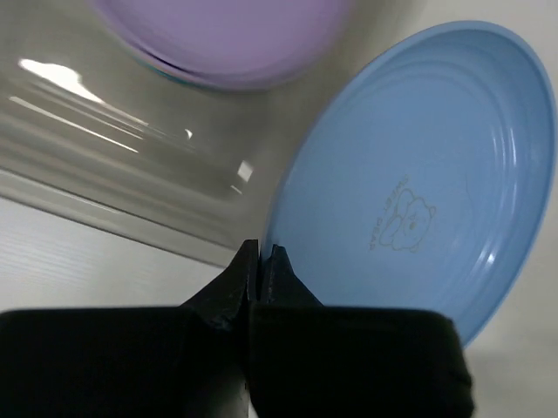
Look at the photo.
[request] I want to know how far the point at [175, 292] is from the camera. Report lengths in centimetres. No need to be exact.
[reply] About 34 centimetres.
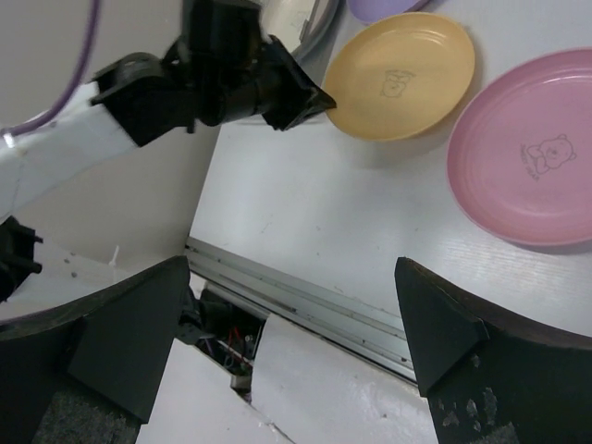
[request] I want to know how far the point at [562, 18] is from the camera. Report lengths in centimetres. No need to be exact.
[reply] About 39 centimetres.
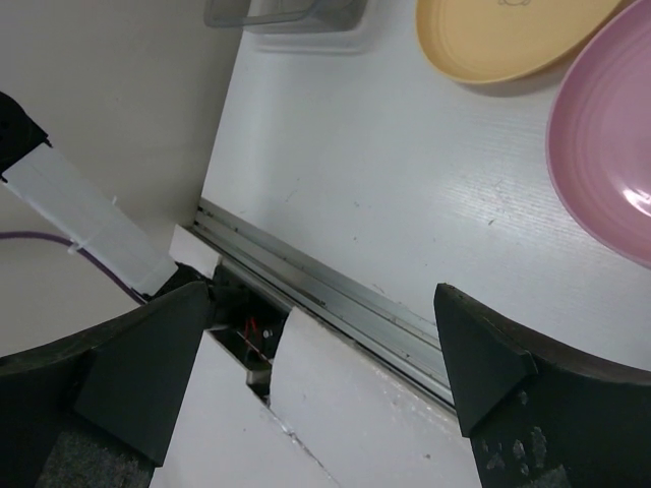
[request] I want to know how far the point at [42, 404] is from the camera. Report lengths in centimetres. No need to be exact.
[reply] About 7 centimetres.
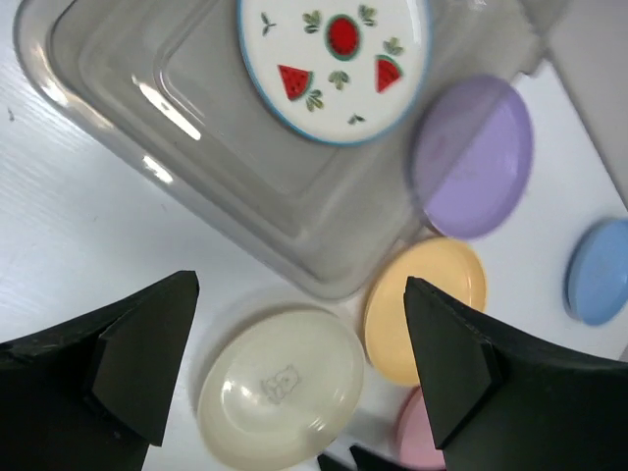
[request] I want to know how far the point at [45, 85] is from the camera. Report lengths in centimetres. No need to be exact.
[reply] About 29 centimetres.
